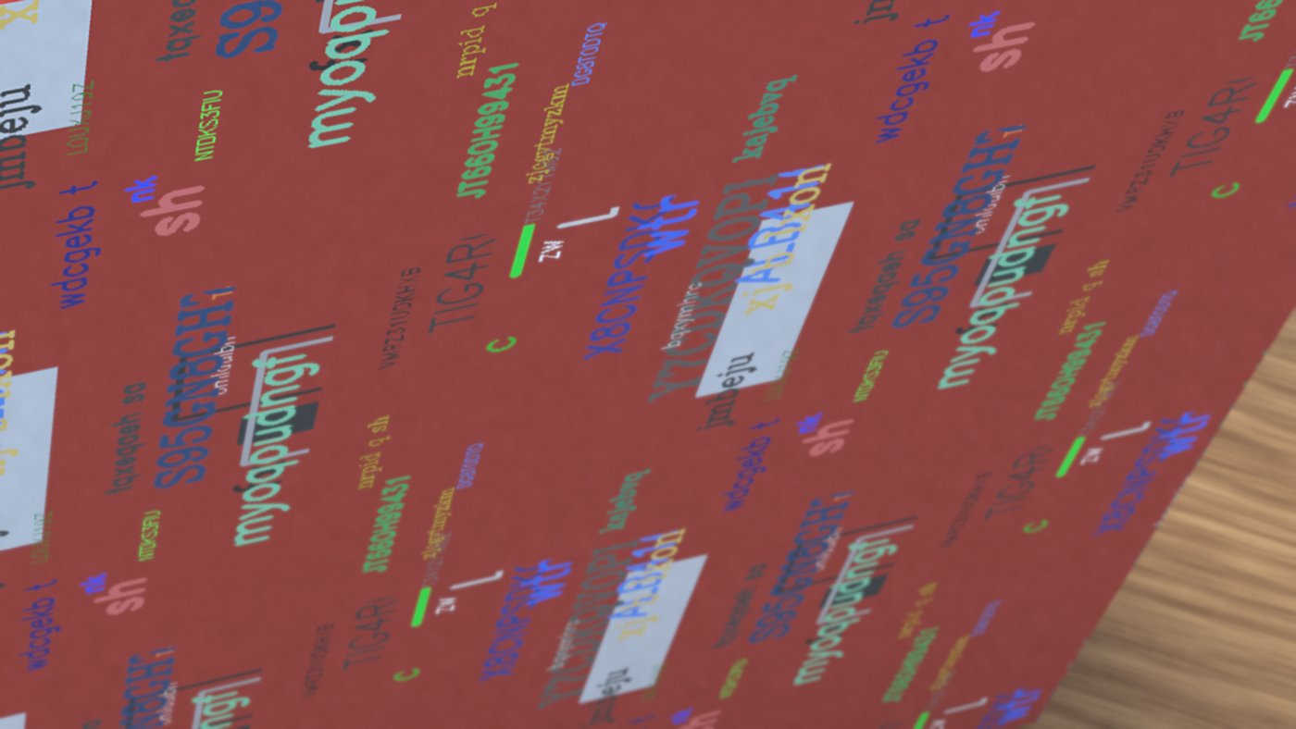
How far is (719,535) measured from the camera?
57.0 cm

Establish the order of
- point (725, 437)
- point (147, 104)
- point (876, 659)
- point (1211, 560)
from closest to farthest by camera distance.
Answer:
1. point (147, 104)
2. point (725, 437)
3. point (876, 659)
4. point (1211, 560)

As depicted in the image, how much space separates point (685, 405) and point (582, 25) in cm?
10.4

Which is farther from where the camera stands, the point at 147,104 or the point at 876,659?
the point at 876,659

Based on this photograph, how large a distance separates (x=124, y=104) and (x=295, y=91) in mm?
19

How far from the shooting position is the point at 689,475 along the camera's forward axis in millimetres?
548

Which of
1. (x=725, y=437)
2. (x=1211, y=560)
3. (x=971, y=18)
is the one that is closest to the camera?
(x=971, y=18)

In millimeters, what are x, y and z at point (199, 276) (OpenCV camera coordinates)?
(-49, -10, 455)

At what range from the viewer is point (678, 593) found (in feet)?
1.916

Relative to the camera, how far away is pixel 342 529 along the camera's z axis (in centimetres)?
52.7

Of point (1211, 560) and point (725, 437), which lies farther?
point (1211, 560)

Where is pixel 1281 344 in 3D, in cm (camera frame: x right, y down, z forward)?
(11.2, -0.4, 73.2)

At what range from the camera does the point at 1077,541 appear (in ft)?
2.026

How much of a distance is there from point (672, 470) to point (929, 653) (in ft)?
0.355

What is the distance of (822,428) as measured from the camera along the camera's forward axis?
1.800 feet

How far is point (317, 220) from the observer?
0.452 m

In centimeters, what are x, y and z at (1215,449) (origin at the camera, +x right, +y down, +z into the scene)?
(9.8, 1.5, 71.9)

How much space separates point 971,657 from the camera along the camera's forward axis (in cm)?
64.8

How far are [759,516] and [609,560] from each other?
2.2 centimetres

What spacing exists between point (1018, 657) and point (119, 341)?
23.1cm

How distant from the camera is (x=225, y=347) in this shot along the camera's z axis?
472mm

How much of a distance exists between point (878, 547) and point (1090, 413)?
3.9 cm

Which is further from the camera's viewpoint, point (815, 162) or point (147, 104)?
point (815, 162)
